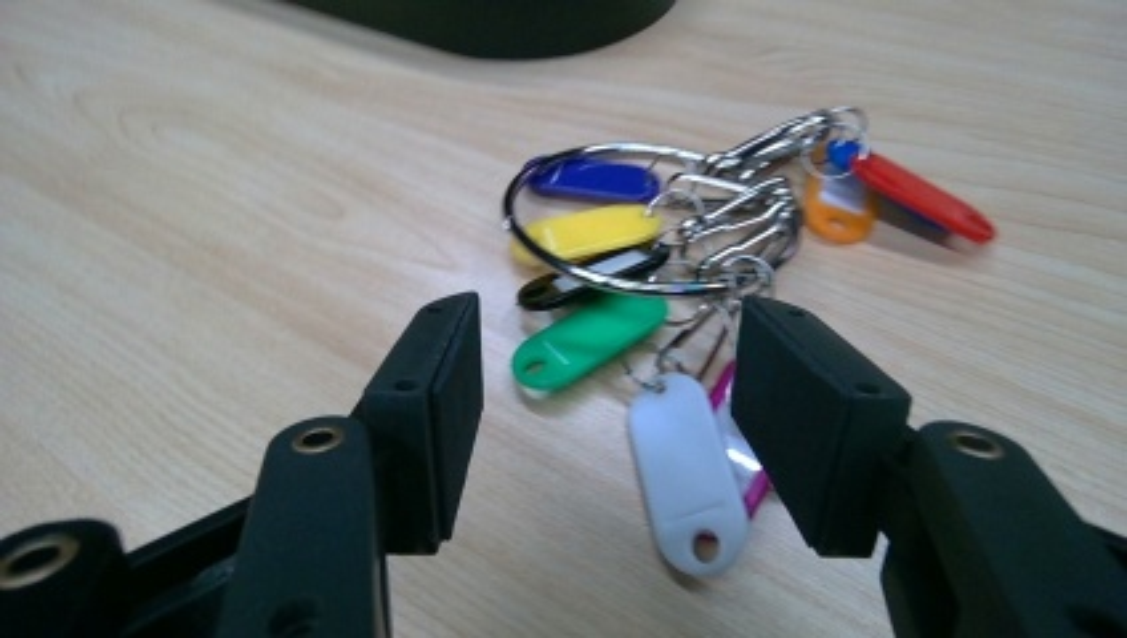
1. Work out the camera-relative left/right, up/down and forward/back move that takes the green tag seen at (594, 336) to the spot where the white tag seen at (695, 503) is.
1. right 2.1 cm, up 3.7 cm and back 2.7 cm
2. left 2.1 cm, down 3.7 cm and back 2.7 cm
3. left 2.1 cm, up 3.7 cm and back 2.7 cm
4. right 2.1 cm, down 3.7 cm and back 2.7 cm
4. right 2.1 cm, down 3.7 cm and back 2.7 cm
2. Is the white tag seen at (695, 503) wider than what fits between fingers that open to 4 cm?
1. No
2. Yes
1. No
